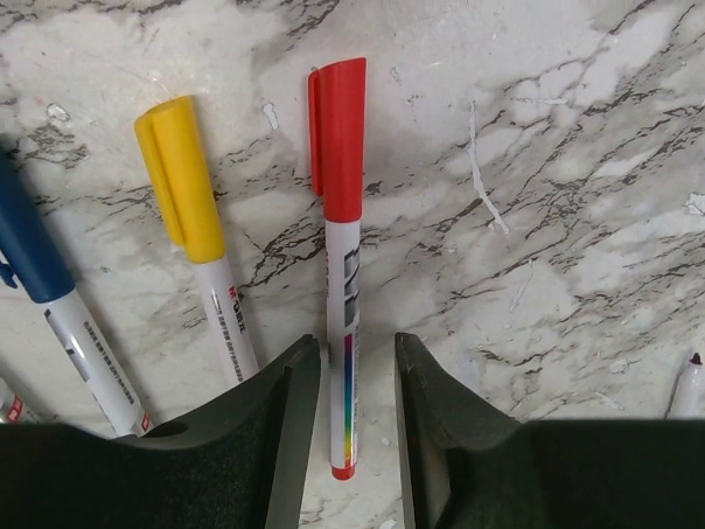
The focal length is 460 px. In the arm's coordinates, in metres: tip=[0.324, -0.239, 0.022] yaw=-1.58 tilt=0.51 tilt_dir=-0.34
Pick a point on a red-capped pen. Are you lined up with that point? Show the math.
Red-capped pen: pixel (340, 292)
Spot straight below the gripper: (355, 343)
Error right in the picture: about -0.005 m
Error up in the picture: about 0.021 m
Picture right, in the arm's axes = (cos(yaw), sin(yaw)) = (cos(-1.58), sin(-1.58)) = (-0.009, -1.000)
Picture up, in the arm's axes = (-sin(yaw), cos(yaw)) = (1.000, -0.009)
Move = error right * picture right + error up * picture up = -0.005 * (-0.009, -1.000) + 0.021 * (1.000, -0.009) = (0.021, 0.005) m
Target = tip + move = (0.324, -0.239) + (0.021, 0.005) = (0.345, -0.234) m
Length of the move = sqrt(0.021^2 + 0.005^2) = 0.022 m
Lined up (within 0.02 m)? 0.022 >= 0.02, so no
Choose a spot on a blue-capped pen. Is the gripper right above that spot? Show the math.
Blue-capped pen: pixel (35, 256)
Spot straight below the gripper: (355, 343)
Error right in the picture: about -0.083 m
Error up in the picture: about 0.036 m
Picture right, in the arm's axes = (cos(yaw), sin(yaw)) = (cos(-1.58), sin(-1.58)) = (-0.009, -1.000)
Picture up, in the arm's axes = (-sin(yaw), cos(yaw)) = (1.000, -0.009)
Move = error right * picture right + error up * picture up = -0.083 * (-0.009, -1.000) + 0.036 * (1.000, -0.009) = (0.037, 0.083) m
Target = tip + move = (0.324, -0.239) + (0.037, 0.083) = (0.361, -0.156) m
Length of the move = sqrt(0.037^2 + 0.083^2) = 0.091 m
Lined up (within 0.02 m)? 0.091 >= 0.02, so no
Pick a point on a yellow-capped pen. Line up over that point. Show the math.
Yellow-capped pen: pixel (187, 188)
Spot straight below the gripper: (355, 343)
Error right in the picture: about -0.043 m
Error up in the picture: about 0.053 m
Picture right, in the arm's axes = (cos(yaw), sin(yaw)) = (cos(-1.58), sin(-1.58)) = (-0.009, -1.000)
Picture up, in the arm's axes = (-sin(yaw), cos(yaw)) = (1.000, -0.009)
Move = error right * picture right + error up * picture up = -0.043 * (-0.009, -1.000) + 0.053 * (1.000, -0.009) = (0.053, 0.043) m
Target = tip + move = (0.324, -0.239) + (0.053, 0.043) = (0.377, -0.196) m
Length of the move = sqrt(0.053^2 + 0.043^2) = 0.068 m
Lined up before the move (within 0.02 m)? 0.068 >= 0.02, so no
